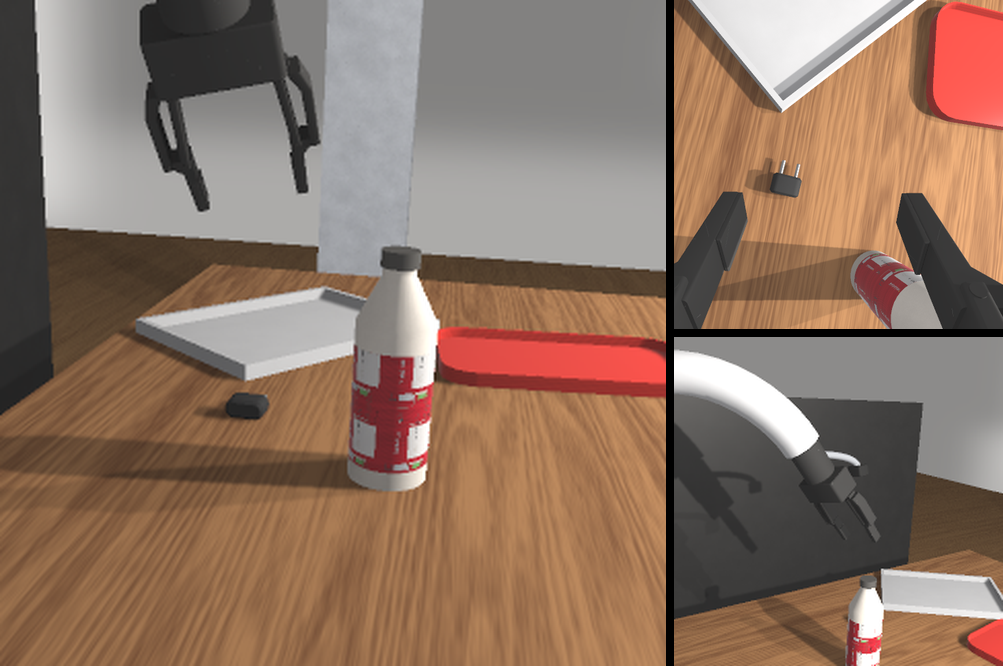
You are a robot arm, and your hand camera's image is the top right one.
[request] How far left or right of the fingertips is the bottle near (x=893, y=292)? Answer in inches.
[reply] 2.7 in right
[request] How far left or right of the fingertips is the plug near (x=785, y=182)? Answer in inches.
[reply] 1.6 in left
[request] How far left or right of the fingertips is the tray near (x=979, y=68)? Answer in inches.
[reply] 9.5 in right
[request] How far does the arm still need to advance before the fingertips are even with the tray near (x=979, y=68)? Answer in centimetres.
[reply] Approximately 32.0 cm
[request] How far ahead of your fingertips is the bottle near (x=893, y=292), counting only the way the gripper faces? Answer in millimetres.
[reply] Approximately 51 mm
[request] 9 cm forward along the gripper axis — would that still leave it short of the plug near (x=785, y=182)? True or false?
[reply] True
